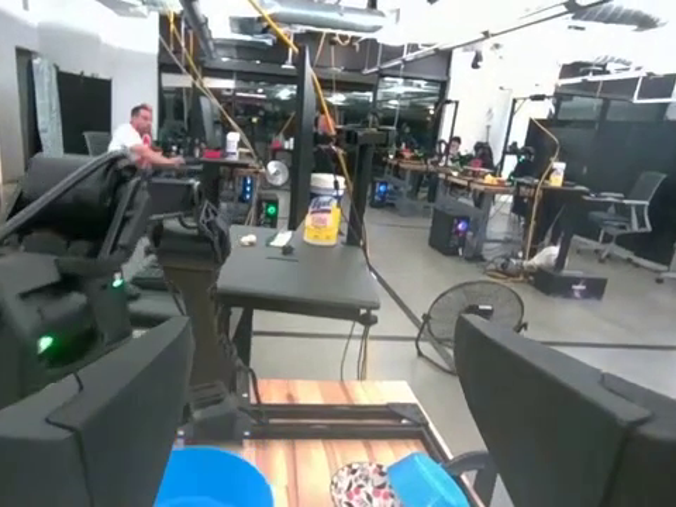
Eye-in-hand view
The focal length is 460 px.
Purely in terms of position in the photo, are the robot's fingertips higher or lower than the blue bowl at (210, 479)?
higher
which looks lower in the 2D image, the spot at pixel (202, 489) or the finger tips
the spot at pixel (202, 489)
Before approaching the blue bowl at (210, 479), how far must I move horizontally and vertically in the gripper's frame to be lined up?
3.0 inches to the left, 10.8 inches down
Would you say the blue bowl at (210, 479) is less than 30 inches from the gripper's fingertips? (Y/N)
Y
